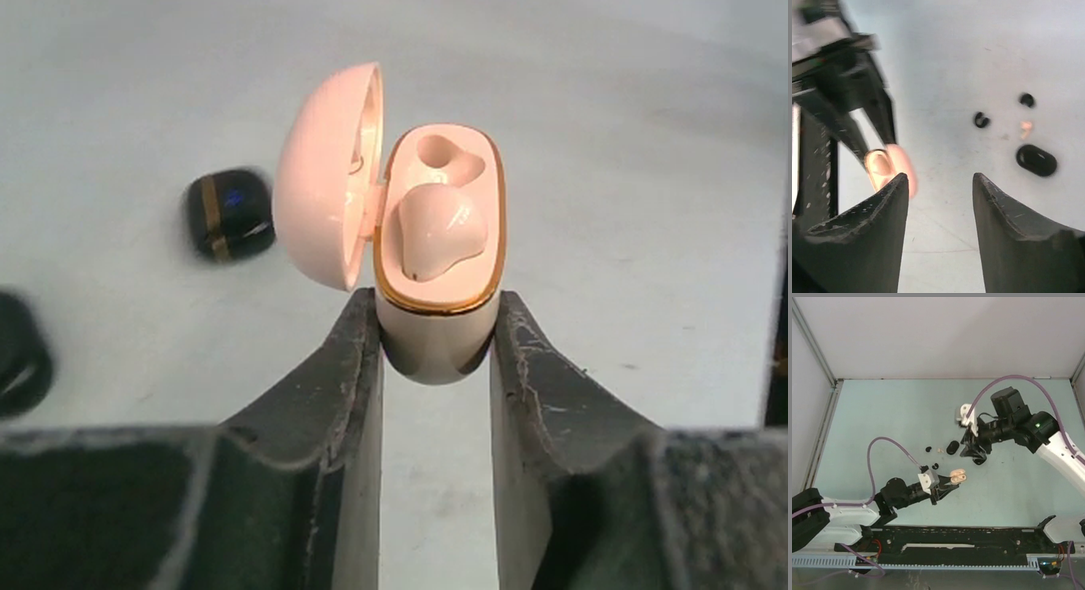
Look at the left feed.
Q: gripper aperture needed for the glossy white bud at (434, 230)? (Unit: cm)
A: Something like 1.5 cm.
Q: Camera distance of the black bud at (229, 213)? (Unit: cm)
A: About 33.0 cm from the camera.
